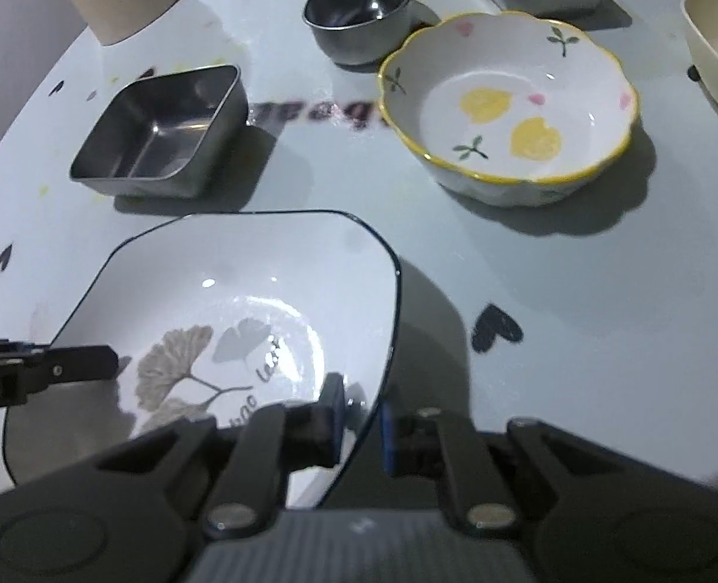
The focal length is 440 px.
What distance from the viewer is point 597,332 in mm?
174

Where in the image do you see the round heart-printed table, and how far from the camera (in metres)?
(596,303), 0.178 metres

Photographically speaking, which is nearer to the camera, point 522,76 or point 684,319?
point 684,319

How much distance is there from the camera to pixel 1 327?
263mm

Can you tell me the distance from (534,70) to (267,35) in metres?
0.215

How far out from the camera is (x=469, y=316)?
190 millimetres

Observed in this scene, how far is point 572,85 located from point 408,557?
0.262 metres

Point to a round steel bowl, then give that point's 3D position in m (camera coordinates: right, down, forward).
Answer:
[359, 7], at (0.000, -0.212, 0.280)

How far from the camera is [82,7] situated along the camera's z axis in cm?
39.7

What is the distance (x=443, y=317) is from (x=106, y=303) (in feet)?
0.536

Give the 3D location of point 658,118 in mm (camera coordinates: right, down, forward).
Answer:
(182, -106, 207)

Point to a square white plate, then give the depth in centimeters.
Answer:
[244,267], 19.2 centimeters

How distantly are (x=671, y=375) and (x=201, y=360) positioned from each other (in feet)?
0.701

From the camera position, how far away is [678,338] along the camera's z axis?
0.533ft

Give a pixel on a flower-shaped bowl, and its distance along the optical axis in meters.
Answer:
[508,107], 0.229 meters

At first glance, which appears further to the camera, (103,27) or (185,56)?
(103,27)

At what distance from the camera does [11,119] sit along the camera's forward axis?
729mm

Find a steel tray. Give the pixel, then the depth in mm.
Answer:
(162, 132), 295 mm

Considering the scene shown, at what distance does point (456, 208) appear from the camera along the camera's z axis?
212 millimetres

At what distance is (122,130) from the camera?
0.903ft

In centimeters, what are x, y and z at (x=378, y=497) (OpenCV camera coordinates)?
(0.7, 8.1, 15.9)

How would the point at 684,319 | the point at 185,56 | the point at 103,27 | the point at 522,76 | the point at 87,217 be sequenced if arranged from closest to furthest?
the point at 684,319 → the point at 522,76 → the point at 87,217 → the point at 185,56 → the point at 103,27
